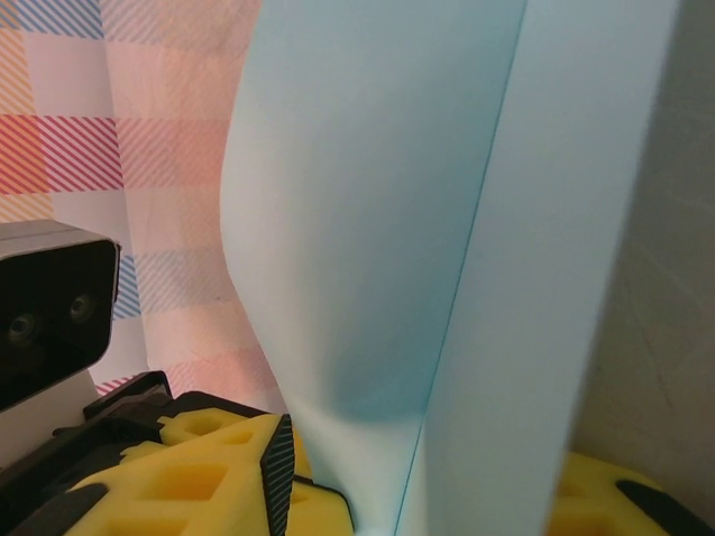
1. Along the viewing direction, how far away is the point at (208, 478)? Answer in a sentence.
I'd say 7 cm.
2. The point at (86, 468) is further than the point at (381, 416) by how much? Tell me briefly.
Just about 2 cm.
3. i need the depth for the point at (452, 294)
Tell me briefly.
Roughly 9 cm.
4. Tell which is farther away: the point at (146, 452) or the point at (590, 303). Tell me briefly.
Probably the point at (146, 452).
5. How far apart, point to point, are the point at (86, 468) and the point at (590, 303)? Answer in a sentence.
The distance is about 13 cm.
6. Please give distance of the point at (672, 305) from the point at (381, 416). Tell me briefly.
Just about 6 cm.
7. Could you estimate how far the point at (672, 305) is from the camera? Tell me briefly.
Maybe 6 cm.
